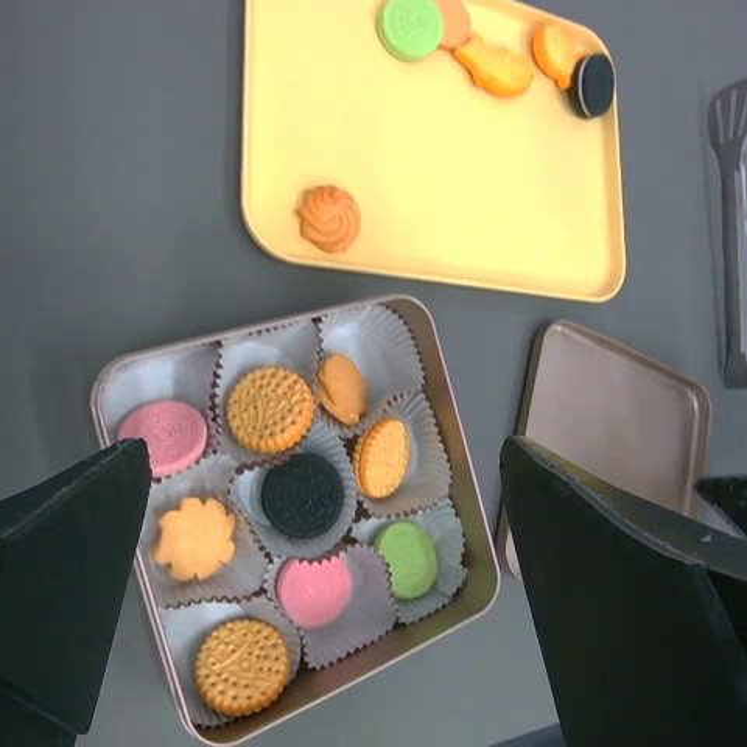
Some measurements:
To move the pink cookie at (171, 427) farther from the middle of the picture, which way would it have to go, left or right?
left
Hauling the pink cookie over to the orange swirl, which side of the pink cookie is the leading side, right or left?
right
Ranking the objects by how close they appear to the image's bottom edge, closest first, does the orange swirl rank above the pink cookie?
no
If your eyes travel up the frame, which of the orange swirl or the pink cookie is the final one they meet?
the orange swirl
